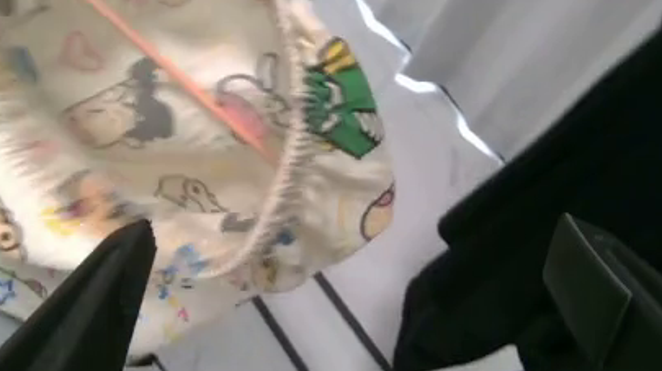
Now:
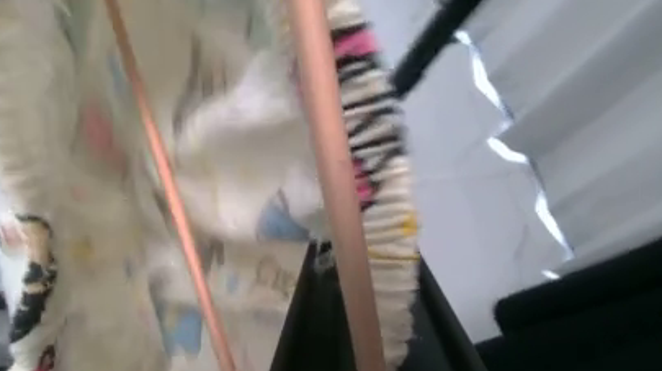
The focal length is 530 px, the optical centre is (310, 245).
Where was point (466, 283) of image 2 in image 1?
[413, 219]
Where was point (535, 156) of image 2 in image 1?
[443, 81]
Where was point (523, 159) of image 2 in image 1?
[433, 87]
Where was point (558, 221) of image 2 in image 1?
[481, 136]
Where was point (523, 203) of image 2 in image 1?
[446, 128]
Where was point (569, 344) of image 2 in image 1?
[512, 232]
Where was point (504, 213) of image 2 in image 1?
[429, 143]
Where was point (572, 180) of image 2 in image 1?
[483, 93]
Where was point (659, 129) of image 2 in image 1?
[547, 20]
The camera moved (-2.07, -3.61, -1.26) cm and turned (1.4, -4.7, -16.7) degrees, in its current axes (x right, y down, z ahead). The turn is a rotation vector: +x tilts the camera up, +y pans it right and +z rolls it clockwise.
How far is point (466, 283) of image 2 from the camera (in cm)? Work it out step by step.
In image 1: (413, 219)
Lens distortion: small
Without the rotation = (413, 219) rotated by (-1.4, 4.7, 16.7) degrees = (460, 269)
Disparity in y = 269 - 283 = -14 px
Pixels from centre = 269 - 245 = 24 px
Depth = (focal length × move down - pixels from centre × move ahead) / disparity = (530 × (-3.61) - 24 × (-1.26)) / (-14) = (-1913.3 - (-30.24)) / (-14) = -1883.06 / (-14) = 134.5 cm
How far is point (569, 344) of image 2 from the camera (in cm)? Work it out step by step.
In image 1: (512, 232)
Lens distortion: small
Without the rotation = (512, 232) rotated by (-1.4, 4.7, 16.7) degrees = (556, 312)
Disparity in y = 312 - 344 = -32 px
Pixels from centre = 312 - 245 = 67 px
Depth = (focal length × move down - pixels from centre × move ahead) / disparity = (530 × (-3.61) - 67 × (-1.26)) / (-32) = (-1913.3 - (-84.42)) / (-32) = -1828.88 / (-32) = 57.2 cm
